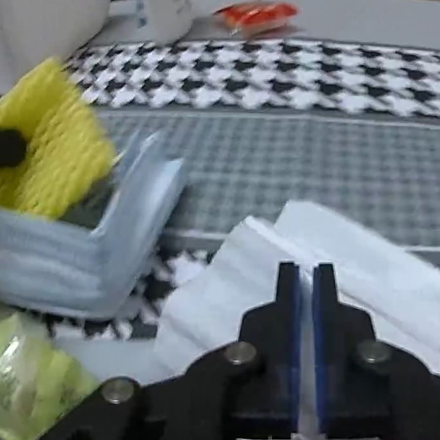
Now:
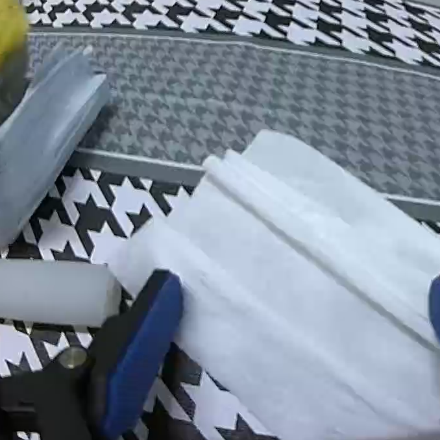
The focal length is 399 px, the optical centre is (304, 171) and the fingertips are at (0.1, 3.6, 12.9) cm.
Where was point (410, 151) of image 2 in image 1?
out of view
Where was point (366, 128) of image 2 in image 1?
[426, 190]
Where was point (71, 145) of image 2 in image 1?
[159, 228]
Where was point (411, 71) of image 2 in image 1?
out of view
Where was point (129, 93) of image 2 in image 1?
[210, 175]
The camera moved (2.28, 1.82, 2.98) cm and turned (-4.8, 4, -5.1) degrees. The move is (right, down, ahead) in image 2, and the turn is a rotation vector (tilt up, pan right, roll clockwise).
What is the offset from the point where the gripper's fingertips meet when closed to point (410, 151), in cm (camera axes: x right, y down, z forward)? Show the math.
In image 1: out of view, so can't triangulate
Depth ≈ 18.3 cm
Right of the camera = (x - centre x) · depth / focal length = (410 - 304) · 18.3 / 399 = 4.9 cm
Down from the camera = (y - centre y) · depth / focal length = (151 - 171) · 18.3 / 399 = -0.9 cm
From the fingertips = (right, down, depth) - fingertips = (4.9, -0.9, 18.3) - (0.1, 3.6, 12.9) = (4.8, -4.5, 5.4) cm
Between the fingers? no
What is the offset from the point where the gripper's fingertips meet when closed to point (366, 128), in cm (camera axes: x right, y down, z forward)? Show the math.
In image 1: (426, 190)
Lens distortion: small
With the camera's turn undone = (426, 190) rotated by (4.8, -4, 5.1) degrees = (395, 166)
Parallax in y = 166 - 128 = 38 px
Pixels from centre = 166 - 171 = -5 px
Depth = (focal length · move down - pixels from centre · move ahead) / parallax = (399 · 1.82 - (-5) · 2.98) / 38 = (726.18 - (-14.9)) / 38 = 741.08 / 38 = 19.5 cm
Right of the camera = (x - centre x) · depth / focal length = (366 - 304) · 19.5 / 399 = 3.0 cm
Down from the camera = (y - centre y) · depth / focal length = (128 - 171) · 19.5 / 399 = -2.1 cm
From the fingertips = (right, down, depth) - fingertips = (3.0, -2.1, 19.5) - (0.1, 3.6, 12.9) = (2.9, -5.7, 6.6) cm
Between the fingers? no
